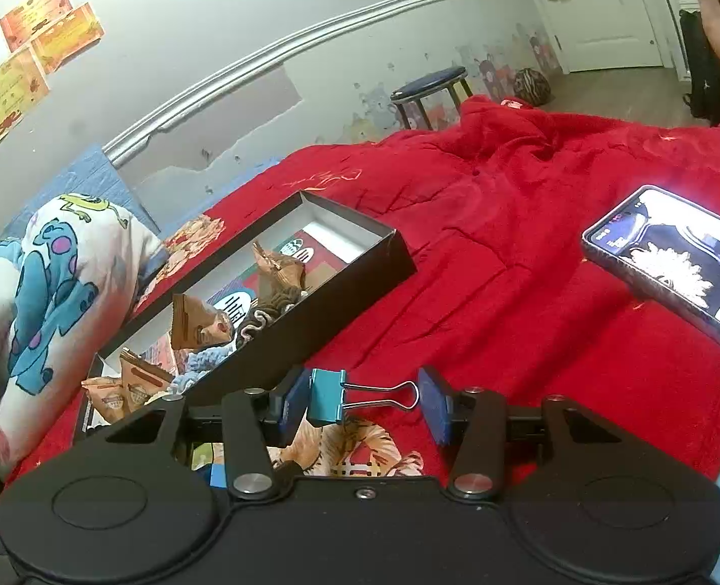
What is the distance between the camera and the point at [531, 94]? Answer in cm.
178.5 cm
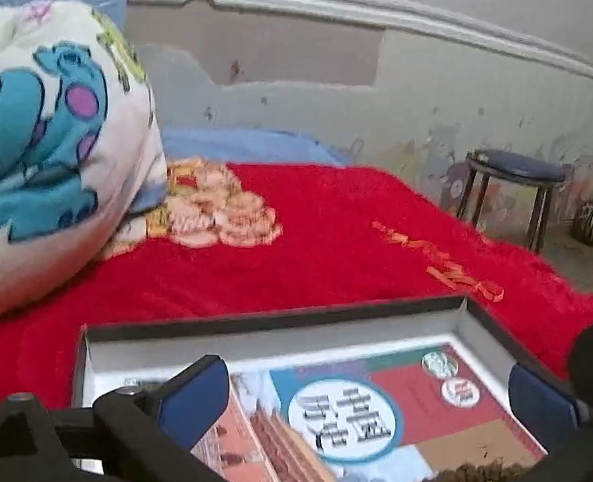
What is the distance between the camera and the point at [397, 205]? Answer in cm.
72.8 cm
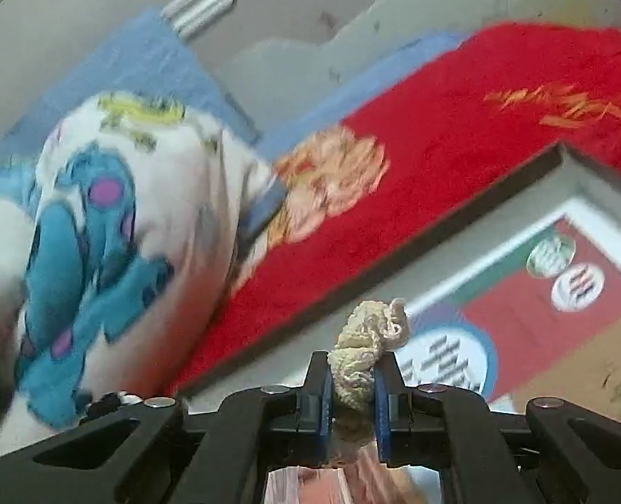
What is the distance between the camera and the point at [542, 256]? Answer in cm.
28.5 cm
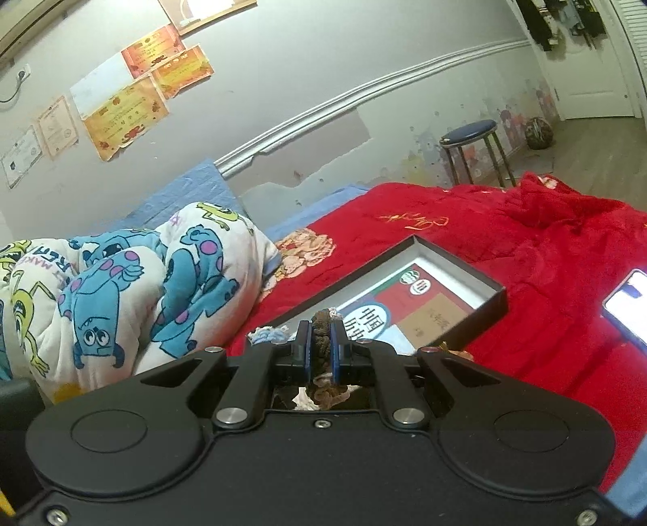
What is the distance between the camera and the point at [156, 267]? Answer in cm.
57.9 cm
